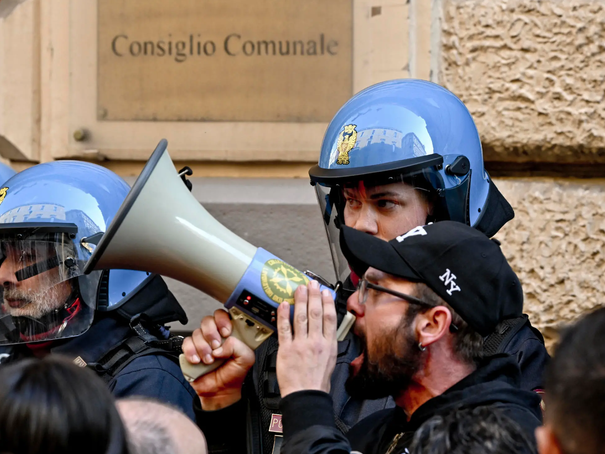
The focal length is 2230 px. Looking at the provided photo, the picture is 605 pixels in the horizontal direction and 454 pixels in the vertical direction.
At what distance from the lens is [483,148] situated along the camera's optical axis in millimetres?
7867

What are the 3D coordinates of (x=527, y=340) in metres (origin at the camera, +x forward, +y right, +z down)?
(5.29, 0.53, 0.27)

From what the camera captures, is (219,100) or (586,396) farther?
(219,100)

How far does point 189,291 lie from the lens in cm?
830

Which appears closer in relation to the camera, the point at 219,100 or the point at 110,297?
the point at 110,297

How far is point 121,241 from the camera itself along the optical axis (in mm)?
5103

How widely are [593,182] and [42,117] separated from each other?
222cm

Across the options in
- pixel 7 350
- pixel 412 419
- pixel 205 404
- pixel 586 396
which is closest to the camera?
pixel 586 396

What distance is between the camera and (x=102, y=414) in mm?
3226

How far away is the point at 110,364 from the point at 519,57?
2.34 m

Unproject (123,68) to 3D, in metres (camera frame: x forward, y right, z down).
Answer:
(8.52, -0.68, -0.60)

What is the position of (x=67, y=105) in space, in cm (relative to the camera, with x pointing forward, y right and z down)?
(858, -90, -47)

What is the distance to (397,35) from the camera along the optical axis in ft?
26.4

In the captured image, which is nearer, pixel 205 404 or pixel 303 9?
pixel 205 404

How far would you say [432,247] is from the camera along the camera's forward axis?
15.2 ft

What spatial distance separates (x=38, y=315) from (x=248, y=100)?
2204 millimetres

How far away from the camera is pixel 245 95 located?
8.37m

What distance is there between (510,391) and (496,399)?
0.07 meters

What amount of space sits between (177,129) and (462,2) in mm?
1250

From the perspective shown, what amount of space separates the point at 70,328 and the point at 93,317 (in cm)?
10

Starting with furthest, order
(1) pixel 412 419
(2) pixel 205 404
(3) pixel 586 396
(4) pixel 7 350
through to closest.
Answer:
1. (4) pixel 7 350
2. (2) pixel 205 404
3. (1) pixel 412 419
4. (3) pixel 586 396

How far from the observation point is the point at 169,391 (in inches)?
229

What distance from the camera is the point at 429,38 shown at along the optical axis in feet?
26.1
